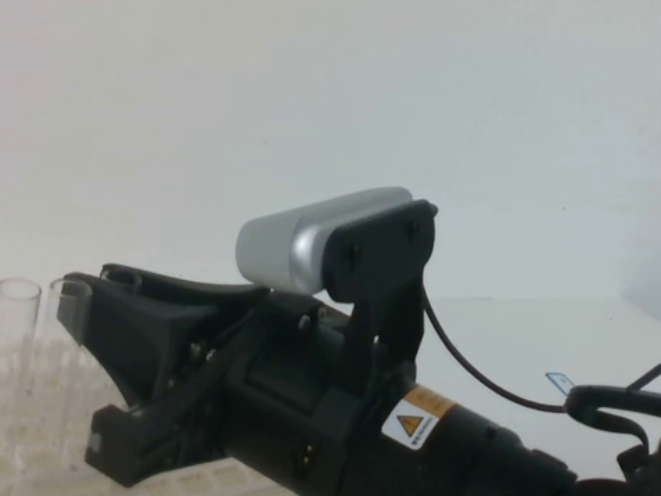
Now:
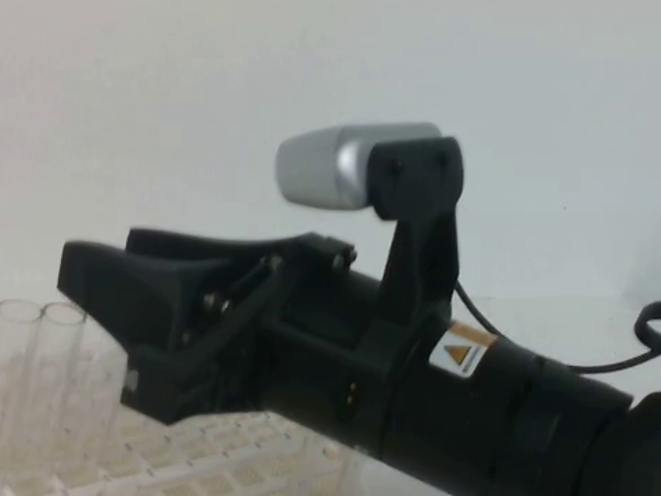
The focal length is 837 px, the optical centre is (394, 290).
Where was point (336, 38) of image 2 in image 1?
[335, 39]
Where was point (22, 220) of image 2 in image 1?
[22, 222]
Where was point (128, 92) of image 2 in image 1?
[127, 93]
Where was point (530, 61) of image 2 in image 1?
[529, 62]
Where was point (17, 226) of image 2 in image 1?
[17, 227]
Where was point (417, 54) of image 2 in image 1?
[416, 55]
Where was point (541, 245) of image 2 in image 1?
[540, 246]
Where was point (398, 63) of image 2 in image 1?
[397, 64]
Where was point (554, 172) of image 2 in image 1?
[554, 173]
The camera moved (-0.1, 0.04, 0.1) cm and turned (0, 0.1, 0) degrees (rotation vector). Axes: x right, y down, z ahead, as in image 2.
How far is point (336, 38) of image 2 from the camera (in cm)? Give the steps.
Same point in image 1: (335, 39)
Lens distortion: small
Corrected for the turn = (335, 39) rotated by (0, -0.1, 0) degrees = (334, 39)
Shift in x = 334 − 336 = -2 px, too small to triangulate
Depth ≈ 53.0 cm
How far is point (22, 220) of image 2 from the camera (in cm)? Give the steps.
Same point in image 1: (22, 222)
Lens distortion: small
Corrected for the turn = (22, 222) rotated by (0, -0.1, 0) degrees = (20, 222)
Shift in x = 20 − 22 = -2 px, too small to triangulate
Depth ≈ 49.3 cm
